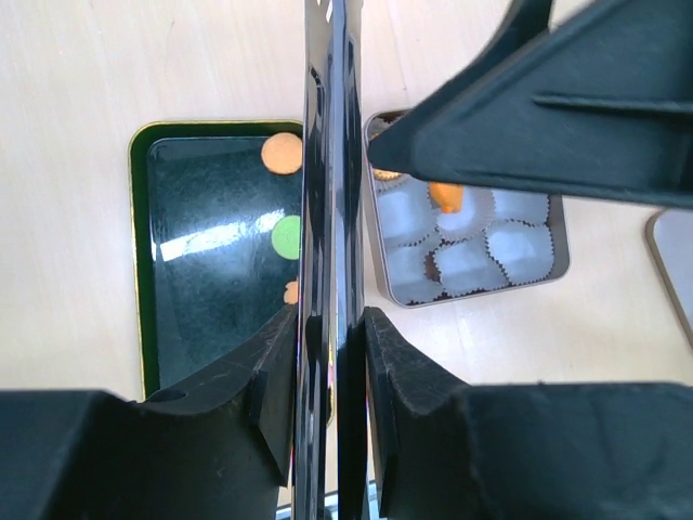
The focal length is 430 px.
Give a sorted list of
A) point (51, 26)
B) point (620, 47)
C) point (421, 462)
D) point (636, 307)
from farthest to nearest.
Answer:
point (636, 307), point (51, 26), point (620, 47), point (421, 462)

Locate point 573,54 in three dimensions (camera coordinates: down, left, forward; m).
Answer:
(-0.053, -0.056, 0.105)

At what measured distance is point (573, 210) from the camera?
1.522 feet

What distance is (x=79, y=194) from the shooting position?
401 millimetres

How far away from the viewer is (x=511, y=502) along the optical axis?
2.9 centimetres

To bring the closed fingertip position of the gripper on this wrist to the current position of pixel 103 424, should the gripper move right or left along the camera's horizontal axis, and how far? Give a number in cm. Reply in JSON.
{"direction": "left", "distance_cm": 1.6}

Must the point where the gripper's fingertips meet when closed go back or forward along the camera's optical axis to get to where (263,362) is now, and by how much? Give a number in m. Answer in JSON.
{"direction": "back", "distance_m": 0.057}

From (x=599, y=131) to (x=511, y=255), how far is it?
1.108 ft

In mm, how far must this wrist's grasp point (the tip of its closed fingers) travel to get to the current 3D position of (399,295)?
271

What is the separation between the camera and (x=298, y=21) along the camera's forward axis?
42.1cm

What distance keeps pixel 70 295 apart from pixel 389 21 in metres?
0.418

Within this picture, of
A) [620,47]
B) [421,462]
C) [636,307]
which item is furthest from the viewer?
[636,307]

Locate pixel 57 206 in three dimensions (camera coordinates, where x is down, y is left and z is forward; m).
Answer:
(-0.057, 0.278, 0.399)

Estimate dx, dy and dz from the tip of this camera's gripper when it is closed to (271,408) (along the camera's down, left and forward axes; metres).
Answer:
(0.014, 0.011, -0.059)

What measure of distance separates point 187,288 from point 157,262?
0.038m

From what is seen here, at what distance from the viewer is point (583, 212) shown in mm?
465

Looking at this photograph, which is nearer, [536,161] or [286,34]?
[536,161]

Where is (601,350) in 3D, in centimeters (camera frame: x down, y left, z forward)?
(9.5, -28.4, 47.4)

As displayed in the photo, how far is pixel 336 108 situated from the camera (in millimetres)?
137

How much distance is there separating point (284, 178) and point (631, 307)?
1.349 ft

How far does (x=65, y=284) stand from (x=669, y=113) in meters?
0.465

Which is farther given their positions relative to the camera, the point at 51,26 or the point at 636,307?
the point at 636,307

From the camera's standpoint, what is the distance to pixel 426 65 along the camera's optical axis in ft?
1.439

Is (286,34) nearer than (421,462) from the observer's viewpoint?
No

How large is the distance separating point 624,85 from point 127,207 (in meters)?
0.414

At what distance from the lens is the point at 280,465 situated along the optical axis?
103mm

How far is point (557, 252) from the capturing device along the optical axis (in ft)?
1.393
